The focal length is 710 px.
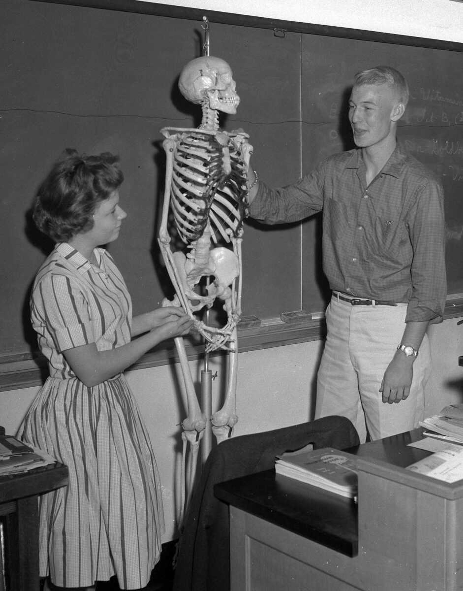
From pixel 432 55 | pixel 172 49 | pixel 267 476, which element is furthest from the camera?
pixel 432 55

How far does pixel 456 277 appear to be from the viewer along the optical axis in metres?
3.87

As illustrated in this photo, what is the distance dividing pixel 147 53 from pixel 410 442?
1.75 m

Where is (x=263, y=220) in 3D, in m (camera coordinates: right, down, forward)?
(0.13, -0.30, 2.88)

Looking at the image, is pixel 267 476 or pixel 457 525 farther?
pixel 267 476

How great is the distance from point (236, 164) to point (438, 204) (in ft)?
2.55

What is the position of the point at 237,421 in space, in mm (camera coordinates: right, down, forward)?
(23, 494, 2799)

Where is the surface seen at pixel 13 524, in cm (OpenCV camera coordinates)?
(-61, 64, 201)

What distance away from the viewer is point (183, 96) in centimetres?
267

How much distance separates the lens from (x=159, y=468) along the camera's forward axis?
10.0ft

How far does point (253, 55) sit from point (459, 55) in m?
1.38

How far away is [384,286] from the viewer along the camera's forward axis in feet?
8.91

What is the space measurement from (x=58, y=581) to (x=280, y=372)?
1.55 meters

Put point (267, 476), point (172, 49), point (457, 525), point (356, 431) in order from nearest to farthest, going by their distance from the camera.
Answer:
point (457, 525), point (267, 476), point (356, 431), point (172, 49)

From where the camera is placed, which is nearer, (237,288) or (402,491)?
(402,491)

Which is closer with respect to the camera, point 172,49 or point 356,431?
point 356,431

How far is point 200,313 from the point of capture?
3.13 meters

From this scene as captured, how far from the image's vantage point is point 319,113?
3289mm

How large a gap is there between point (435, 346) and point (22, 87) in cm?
258

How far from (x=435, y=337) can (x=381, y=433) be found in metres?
1.35

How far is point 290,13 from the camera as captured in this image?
3291 millimetres

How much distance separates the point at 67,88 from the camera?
102 inches

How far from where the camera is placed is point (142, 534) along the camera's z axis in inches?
86.6
